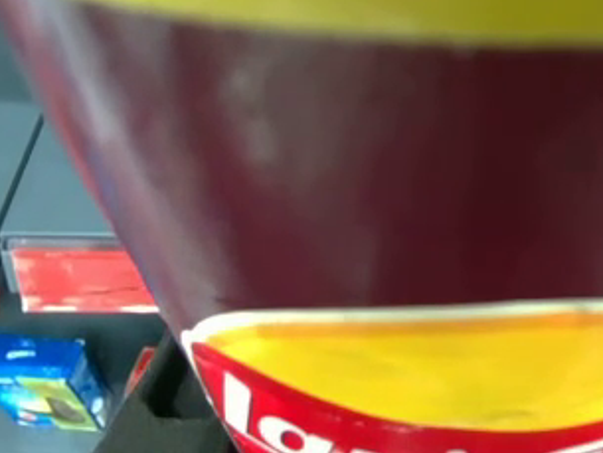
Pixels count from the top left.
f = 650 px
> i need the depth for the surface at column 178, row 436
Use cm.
8.4cm
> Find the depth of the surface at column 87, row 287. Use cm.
37.4cm
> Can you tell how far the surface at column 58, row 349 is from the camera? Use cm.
62.9cm
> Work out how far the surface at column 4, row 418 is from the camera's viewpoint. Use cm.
73.9cm
